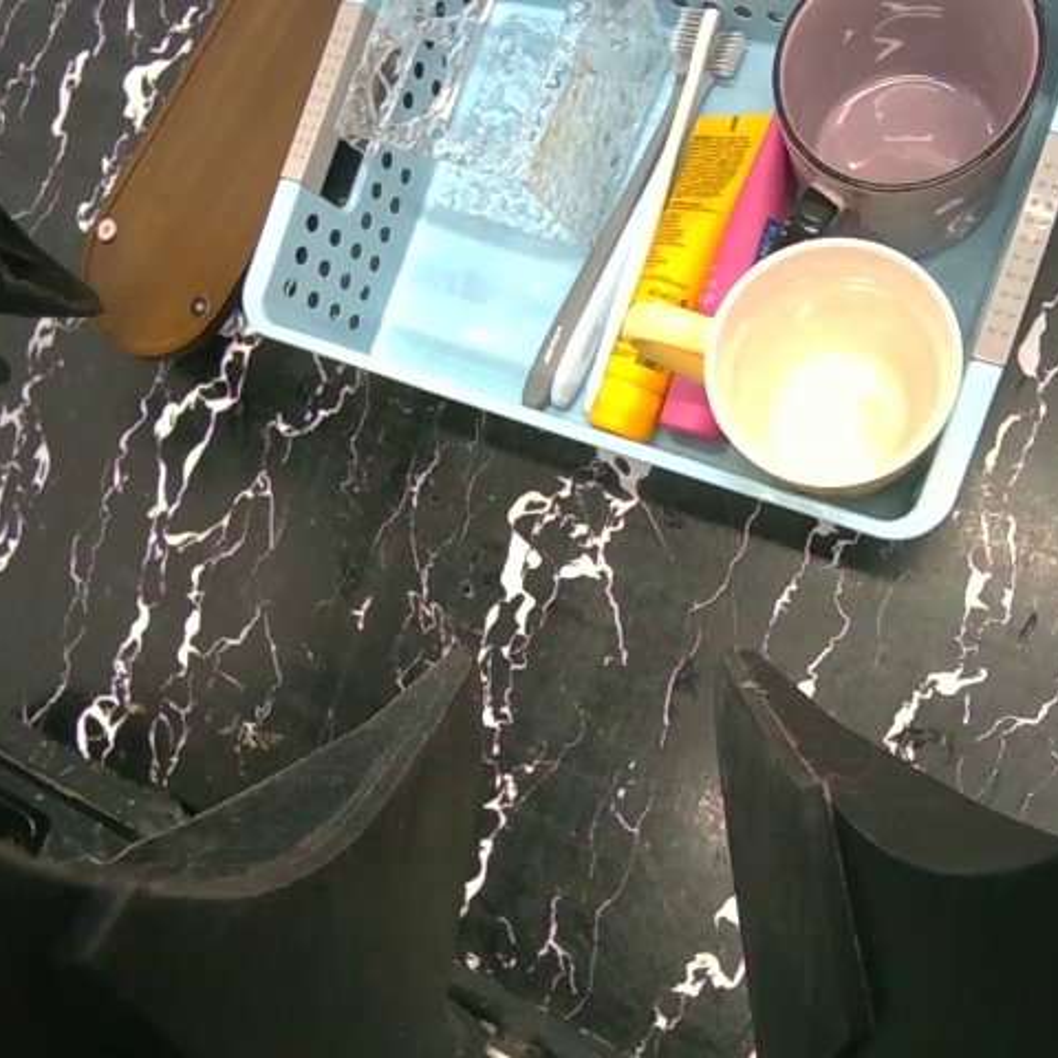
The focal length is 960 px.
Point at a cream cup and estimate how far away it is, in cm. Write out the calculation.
Pixel: (834, 364)
Edge pixels: (745, 275), (925, 454)
Size in pixels = √((925 − 745)² + (454 − 275)²) = 254 px
Physical size ≈ 8.2 cm
Distance = focal length × physical size / size in pixels = 960 × 8.2 / 254 = 31.0 cm
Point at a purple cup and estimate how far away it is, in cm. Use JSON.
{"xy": [902, 100], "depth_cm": 39.5}
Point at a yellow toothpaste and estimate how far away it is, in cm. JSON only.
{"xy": [668, 245], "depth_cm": 40.7}
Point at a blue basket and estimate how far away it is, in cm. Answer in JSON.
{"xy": [1015, 245], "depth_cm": 31.0}
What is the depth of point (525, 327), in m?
0.450
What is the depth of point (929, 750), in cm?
38.5
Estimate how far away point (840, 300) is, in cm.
30.9
